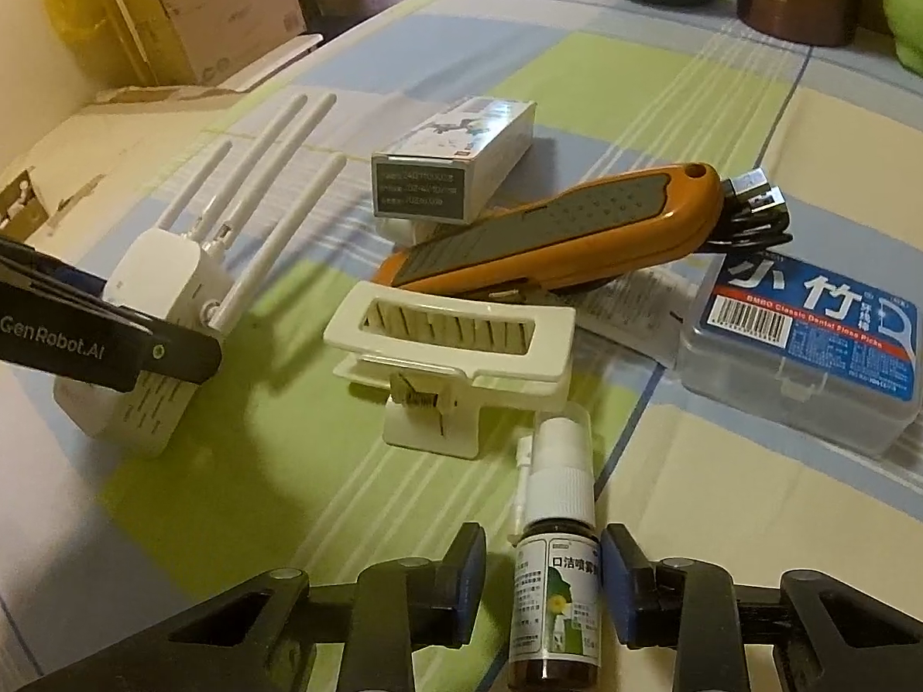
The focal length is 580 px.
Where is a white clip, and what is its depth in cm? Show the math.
Location: (447, 357)
Edges: (434, 452), (454, 298)
Span in pixels = √((454 − 434)² + (452 − 298)²) = 155 px
Actual span ≈ 5.3 cm
Depth = focal length × actual span ÷ span in pixels = 580 × 5.3 ÷ 155 = 19.8 cm
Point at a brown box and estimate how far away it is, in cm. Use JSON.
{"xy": [214, 8], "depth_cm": 109.4}
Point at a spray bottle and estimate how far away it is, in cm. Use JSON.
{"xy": [554, 634], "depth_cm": 12.1}
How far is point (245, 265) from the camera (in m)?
0.261
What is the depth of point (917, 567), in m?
0.158
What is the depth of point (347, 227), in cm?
26.9
